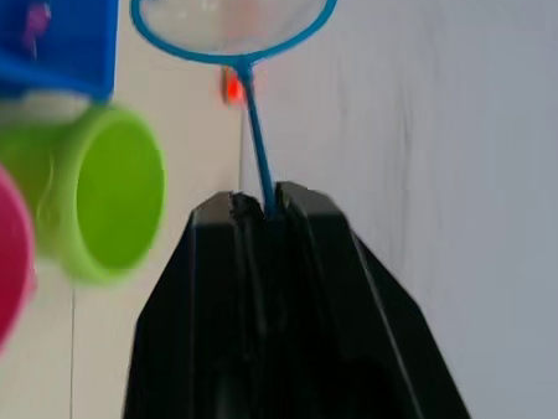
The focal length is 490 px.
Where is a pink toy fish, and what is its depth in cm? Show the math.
Pixel: (39, 14)
Endpoints: (31, 54), (41, 3)
Apparent size = √((41 − 31)² + (54 − 3)²) = 52 px
Real size ≈ 3.6 cm
Depth = focal length × real size ÷ apparent size = 490 × 3.6 ÷ 52 = 33.9 cm
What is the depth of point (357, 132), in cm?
72.7
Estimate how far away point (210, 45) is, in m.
0.17
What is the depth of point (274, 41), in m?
0.18
